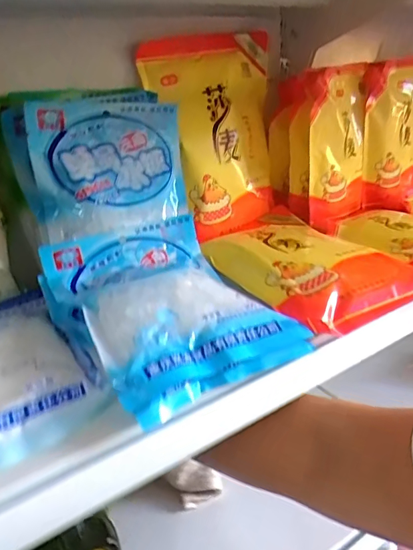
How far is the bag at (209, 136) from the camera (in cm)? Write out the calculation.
Edges: (199, 33), (208, 240)
Actual span ≈ 27.4 cm
Span in pixels = √((208 − 199)² + (240 − 33)²) = 207 px
Focal length ≈ 440 px
Distance = focal length × actual span ÷ span in pixels = 440 × 27.4 ÷ 207 = 58.2 cm
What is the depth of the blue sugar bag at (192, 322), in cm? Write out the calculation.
Edges: (126, 409), (302, 325)
Actual span ≈ 17.0 cm
Span in pixels = √((302 − 126)² + (409 − 325)²) = 195 px
Distance = focal length × actual span ÷ span in pixels = 440 × 17.0 ÷ 195 = 38.4 cm
